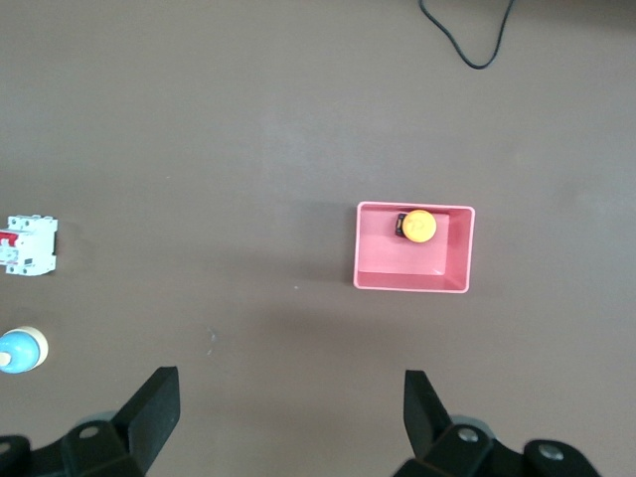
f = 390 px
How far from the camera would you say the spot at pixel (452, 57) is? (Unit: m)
0.525
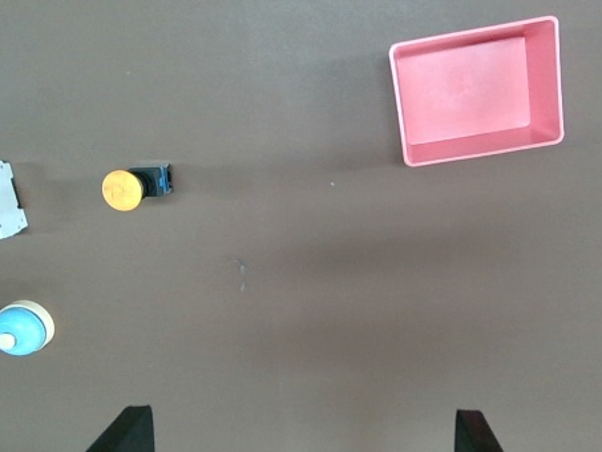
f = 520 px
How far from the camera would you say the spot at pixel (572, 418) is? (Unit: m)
0.602
